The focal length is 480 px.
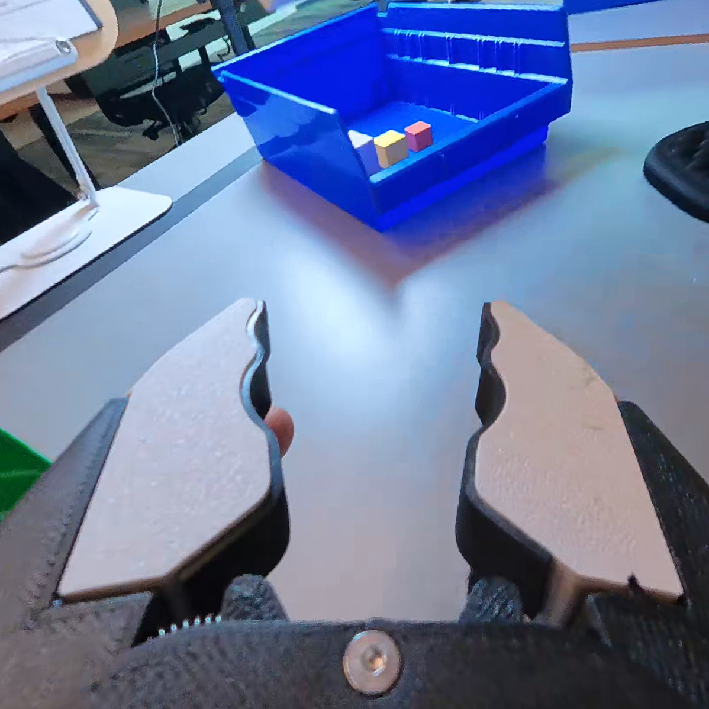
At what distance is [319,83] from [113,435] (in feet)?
1.901

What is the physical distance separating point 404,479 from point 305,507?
0.049 meters

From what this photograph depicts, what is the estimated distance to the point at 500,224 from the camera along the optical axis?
35.2cm

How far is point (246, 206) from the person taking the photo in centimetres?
48.2

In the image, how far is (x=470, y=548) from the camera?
7.7cm

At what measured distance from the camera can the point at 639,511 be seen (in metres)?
0.069

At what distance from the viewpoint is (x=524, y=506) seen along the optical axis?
7.0 centimetres

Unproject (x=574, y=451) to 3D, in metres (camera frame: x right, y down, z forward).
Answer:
(0.037, 0.016, 0.079)

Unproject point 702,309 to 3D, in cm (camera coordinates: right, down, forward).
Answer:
(19.0, -2.5, 24.9)

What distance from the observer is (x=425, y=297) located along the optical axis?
1.035 ft

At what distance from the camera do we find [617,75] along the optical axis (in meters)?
0.482

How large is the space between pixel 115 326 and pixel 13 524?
0.348 metres

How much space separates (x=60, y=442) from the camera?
1.012ft

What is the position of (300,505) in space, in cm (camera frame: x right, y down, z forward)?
(-2.5, 7.2, 23.3)

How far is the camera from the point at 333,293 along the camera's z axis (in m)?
0.343
